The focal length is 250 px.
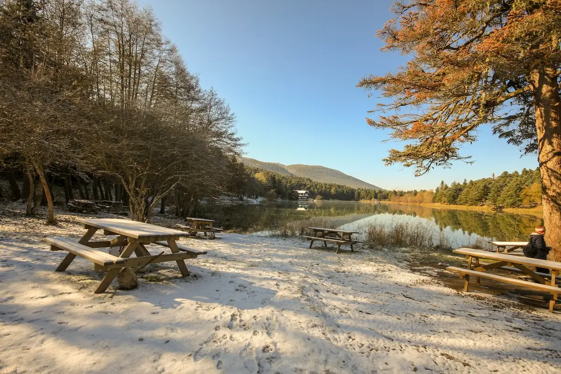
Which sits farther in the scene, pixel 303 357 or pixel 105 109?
pixel 105 109

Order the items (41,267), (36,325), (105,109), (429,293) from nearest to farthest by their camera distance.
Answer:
(36,325), (41,267), (429,293), (105,109)

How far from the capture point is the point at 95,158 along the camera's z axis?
899 centimetres

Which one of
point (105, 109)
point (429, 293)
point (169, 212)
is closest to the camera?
point (429, 293)

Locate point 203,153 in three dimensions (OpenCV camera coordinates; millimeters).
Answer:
(-3343, -1444, 10797)

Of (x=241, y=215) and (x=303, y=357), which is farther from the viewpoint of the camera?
(x=241, y=215)

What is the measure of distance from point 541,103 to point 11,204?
20.2m

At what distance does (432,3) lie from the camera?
6.22m

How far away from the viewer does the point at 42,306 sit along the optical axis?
2643mm

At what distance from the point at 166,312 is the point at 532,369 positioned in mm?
3796

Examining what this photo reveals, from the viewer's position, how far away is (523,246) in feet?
23.4

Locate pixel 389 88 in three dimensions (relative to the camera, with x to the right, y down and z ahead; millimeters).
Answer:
(3033, -2759, 6973)

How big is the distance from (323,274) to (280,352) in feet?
9.95

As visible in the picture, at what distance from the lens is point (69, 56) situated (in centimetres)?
833

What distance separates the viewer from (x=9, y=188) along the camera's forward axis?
16750 mm

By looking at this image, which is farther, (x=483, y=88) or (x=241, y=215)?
(x=241, y=215)

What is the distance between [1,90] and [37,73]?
127 centimetres

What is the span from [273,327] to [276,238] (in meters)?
7.46

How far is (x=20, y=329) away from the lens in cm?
223

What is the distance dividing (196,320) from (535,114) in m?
9.29

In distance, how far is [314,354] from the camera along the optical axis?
241 cm

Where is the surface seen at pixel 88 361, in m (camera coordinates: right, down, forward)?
(-1.50, 1.36, 1.95)

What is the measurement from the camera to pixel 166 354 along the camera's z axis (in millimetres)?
2156
